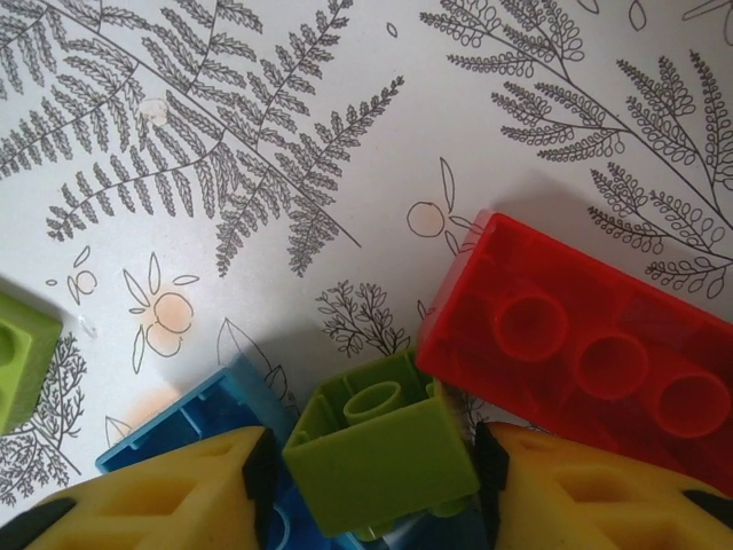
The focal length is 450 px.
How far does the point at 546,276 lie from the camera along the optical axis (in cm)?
7.9

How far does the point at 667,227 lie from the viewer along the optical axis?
3.76 inches

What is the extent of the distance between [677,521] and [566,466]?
0.053 ft

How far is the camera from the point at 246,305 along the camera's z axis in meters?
0.110

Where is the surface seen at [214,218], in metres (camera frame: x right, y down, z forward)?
(-0.037, -0.013, 0.107)

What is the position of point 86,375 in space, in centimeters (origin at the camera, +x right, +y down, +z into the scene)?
(-7.6, 2.7, 11.9)

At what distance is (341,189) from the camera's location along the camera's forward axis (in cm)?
10.2

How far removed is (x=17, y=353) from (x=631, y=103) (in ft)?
0.501

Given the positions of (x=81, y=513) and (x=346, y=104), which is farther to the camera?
(x=346, y=104)

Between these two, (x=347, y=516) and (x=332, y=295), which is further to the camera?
(x=332, y=295)

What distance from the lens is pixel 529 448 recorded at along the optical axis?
0.077 m

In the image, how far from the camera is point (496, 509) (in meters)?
0.080

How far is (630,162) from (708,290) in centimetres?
3.3

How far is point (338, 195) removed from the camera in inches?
4.03

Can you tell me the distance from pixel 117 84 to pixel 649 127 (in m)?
0.119

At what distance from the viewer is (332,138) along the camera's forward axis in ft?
0.328

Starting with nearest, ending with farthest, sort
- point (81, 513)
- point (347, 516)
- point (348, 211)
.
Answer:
point (81, 513), point (347, 516), point (348, 211)

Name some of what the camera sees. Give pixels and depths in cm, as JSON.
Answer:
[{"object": "blue brick", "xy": [195, 417], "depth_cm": 9.3}, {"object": "counter", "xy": [286, 172], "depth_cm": 10.3}, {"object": "red brick", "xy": [596, 354], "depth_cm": 8.1}]
